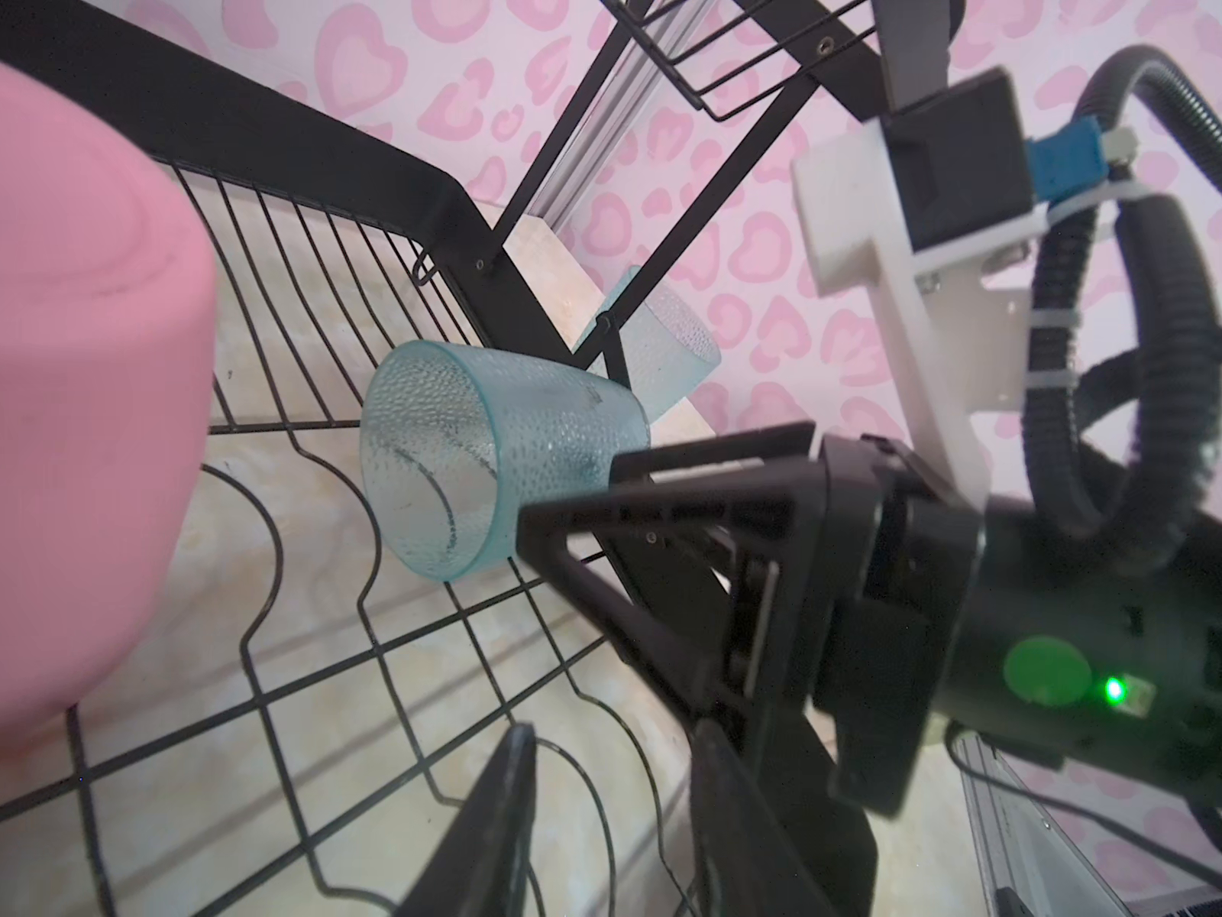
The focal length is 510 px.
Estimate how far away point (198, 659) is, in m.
0.156
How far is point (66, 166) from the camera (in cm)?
7.8
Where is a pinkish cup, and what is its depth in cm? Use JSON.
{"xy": [56, 294], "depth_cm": 7.5}
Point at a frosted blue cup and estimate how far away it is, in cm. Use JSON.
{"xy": [672, 354], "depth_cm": 29.1}
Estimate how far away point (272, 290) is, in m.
0.259
